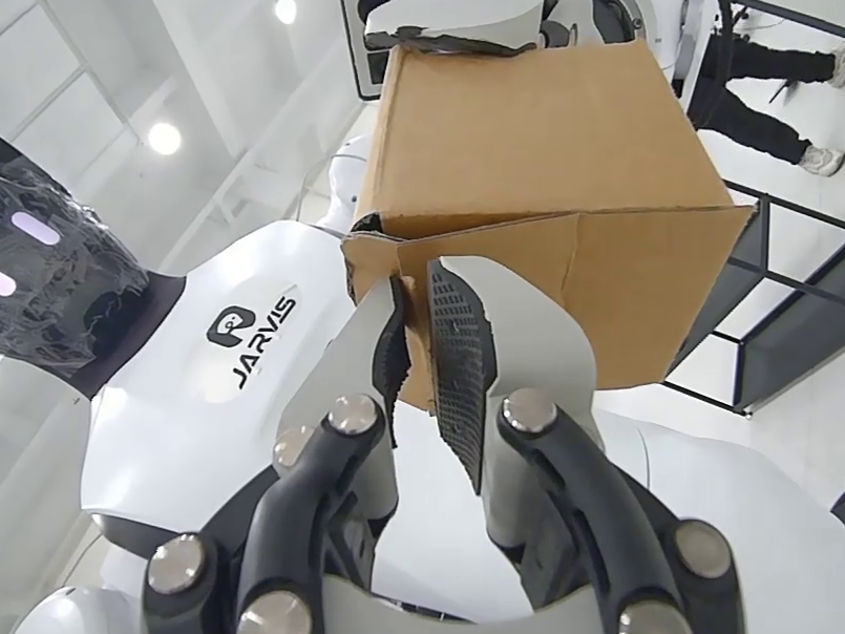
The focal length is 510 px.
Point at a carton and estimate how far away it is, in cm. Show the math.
Location: (564, 165)
Opposite edges: (353, 230), (748, 218)
Apparent span = sqrt((748 - 353)^2 + (230 - 218)^2) = 395 px
True span: about 11.3 cm
Depth = focal length * true span / apparent span = 510 * 11.3 / 395 = 14.6 cm
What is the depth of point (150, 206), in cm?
422.1
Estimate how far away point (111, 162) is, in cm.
389.6
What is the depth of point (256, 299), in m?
0.37
